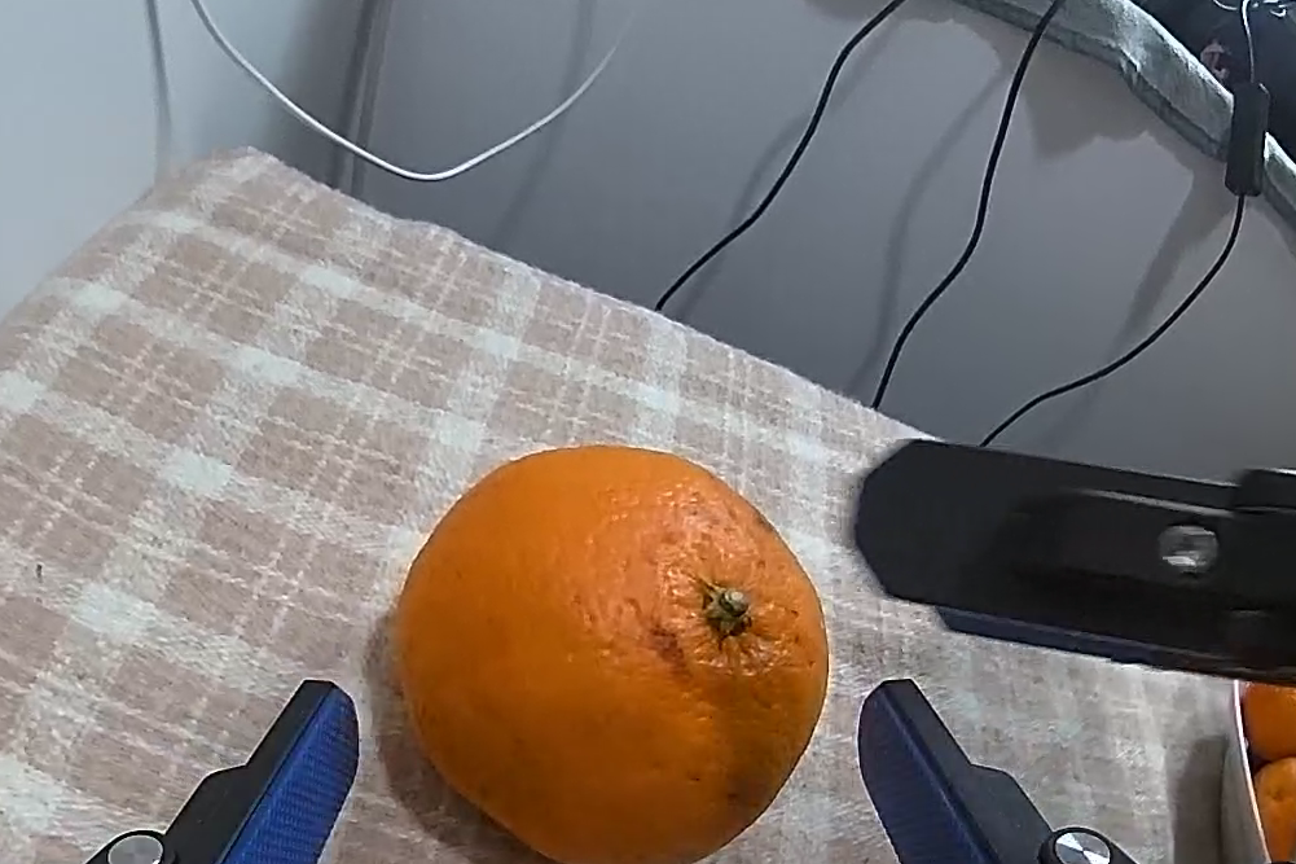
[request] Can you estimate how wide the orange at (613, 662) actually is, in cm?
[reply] 6.7cm.
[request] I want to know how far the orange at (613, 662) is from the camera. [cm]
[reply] 10.4cm.
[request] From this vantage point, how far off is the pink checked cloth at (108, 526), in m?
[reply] 0.135m.
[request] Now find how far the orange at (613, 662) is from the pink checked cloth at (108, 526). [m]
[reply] 0.105m.
